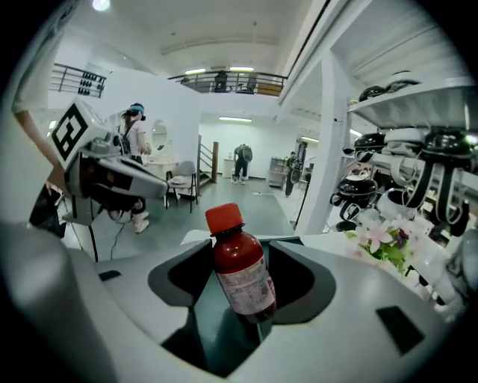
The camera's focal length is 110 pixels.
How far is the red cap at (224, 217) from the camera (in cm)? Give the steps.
True span ≈ 2.8 cm
Edges: (208, 224), (240, 211)
Apparent span = √((240 − 208)² + (224 − 211)²) = 35 px
Distance from the camera = focal length × true span ÷ apparent span = 110 × 2.8 ÷ 35 = 8.8 cm
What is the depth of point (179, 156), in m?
2.09
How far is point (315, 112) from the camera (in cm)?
277.1
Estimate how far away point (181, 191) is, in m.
2.18
